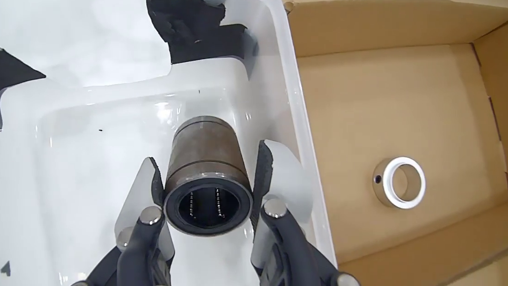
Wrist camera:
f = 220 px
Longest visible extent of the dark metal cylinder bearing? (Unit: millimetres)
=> ~73 mm
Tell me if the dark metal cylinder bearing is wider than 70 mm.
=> No
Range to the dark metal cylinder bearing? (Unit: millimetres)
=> ~109 mm
